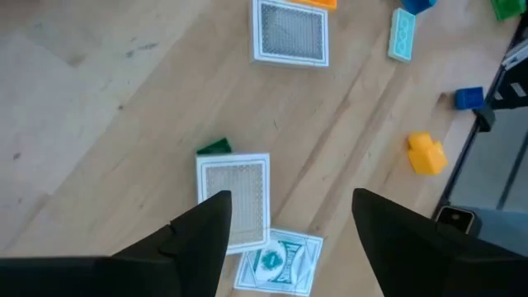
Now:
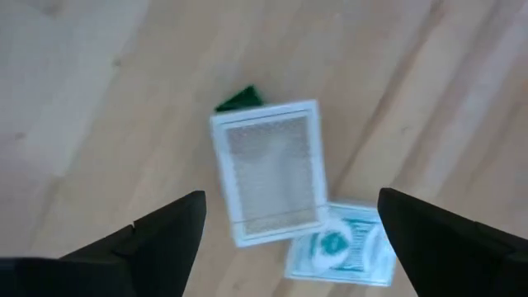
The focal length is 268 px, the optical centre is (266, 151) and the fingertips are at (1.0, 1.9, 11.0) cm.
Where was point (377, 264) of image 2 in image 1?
[301, 277]
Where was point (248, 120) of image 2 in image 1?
[222, 163]
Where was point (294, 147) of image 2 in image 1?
[251, 184]
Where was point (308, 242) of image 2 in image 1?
[253, 258]
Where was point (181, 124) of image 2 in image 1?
[164, 162]
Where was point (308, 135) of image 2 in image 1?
[262, 177]
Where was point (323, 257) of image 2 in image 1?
[263, 271]
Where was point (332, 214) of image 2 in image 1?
[271, 237]
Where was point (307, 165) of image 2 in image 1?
[259, 198]
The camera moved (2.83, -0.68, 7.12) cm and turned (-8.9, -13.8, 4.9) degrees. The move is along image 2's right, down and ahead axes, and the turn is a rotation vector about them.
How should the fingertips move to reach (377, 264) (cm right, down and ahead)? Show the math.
In image 1: (301, 277)
Lens distortion: small
With the camera's turn undone = (301, 277) rotated by (8.9, 13.8, -4.9) degrees = (375, 229)
Parallax in y = 229 - 264 = -35 px
Pixels from centre = 229 - 151 = 78 px
Depth = (focal length * move down - pixels from centre * move ahead) / parallax = (268 * (-0.68) - 78 * 7.12) / (-35) = (-182.24 - 555.36) / (-35) = -737.6 / (-35) = 21.1 cm
Right of the camera = (x - centre x) * depth / focal length = (377 - 266) * 21.1 / 268 = 8.7 cm
Down from the camera = (y - centre y) * depth / focal length = (264 - 151) * 21.1 / 268 = 8.9 cm
Offset = (right, down, depth) - fingertips = (8.7, 8.9, 21.1) - (1.0, 1.9, 11.0) = (7.7, 7.0, 10.1) cm
Would closing now pinch that exact spot? no
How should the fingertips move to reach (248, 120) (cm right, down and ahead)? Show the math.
In image 1: (222, 163)
Lens distortion: small
With the camera's turn undone = (222, 163) rotated by (8.9, 13.8, -4.9) degrees = (286, 122)
Parallax in x = 286 - 248 = 38 px
Pixels from centre = 286 - 266 = 20 px
Depth = (focal length * move right - pixels from centre * move ahead) / parallax = (268 * 2.83 - 20 * 7.12) / 38 = (758.44 - 142.4) / 38 = 616.04 / 38 = 16.2 cm
Right of the camera = (x - centre x) * depth / focal length = (248 - 266) * 16.2 / 268 = -1.1 cm
Down from the camera = (y - centre y) * depth / focal length = (120 - 151) * 16.2 / 268 = -1.9 cm
Offset = (right, down, depth) - fingertips = (-1.1, -1.9, 16.2) - (1.0, 1.9, 11.0) = (-2.1, -3.8, 5.2) cm
Would closing now pinch that exact spot? no
